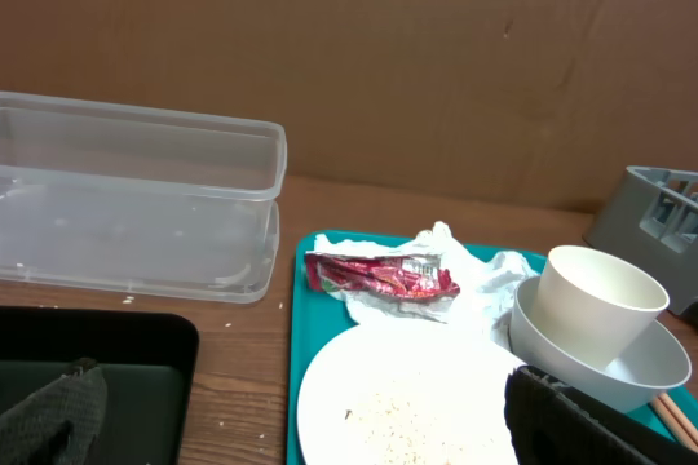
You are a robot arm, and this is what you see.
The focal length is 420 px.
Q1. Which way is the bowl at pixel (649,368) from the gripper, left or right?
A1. The answer is right.

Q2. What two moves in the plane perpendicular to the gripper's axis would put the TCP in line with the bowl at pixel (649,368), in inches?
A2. Aligning the claw with the bowl at pixel (649,368) in the gripper's own frame takes 10.3 inches right and 6.4 inches down.

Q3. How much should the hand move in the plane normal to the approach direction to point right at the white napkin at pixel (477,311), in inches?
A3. The gripper should go 6.1 inches right and 6.3 inches down.

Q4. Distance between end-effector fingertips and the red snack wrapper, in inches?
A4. 11.4 inches.

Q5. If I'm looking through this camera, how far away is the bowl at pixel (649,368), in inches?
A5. Roughly 12.6 inches.

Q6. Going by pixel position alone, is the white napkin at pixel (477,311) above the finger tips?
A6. Yes.

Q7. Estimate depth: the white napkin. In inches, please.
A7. Around 15.0 inches.

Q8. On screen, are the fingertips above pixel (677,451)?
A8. Yes.

